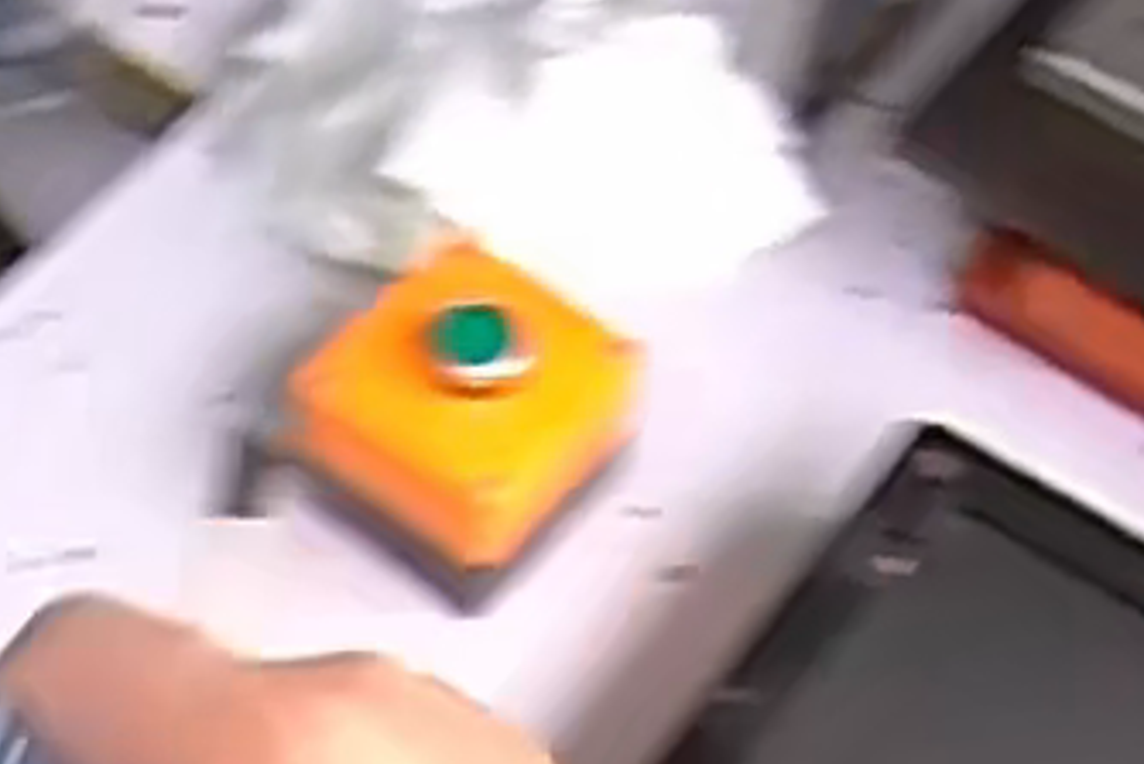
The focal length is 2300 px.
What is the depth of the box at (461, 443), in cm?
68.3
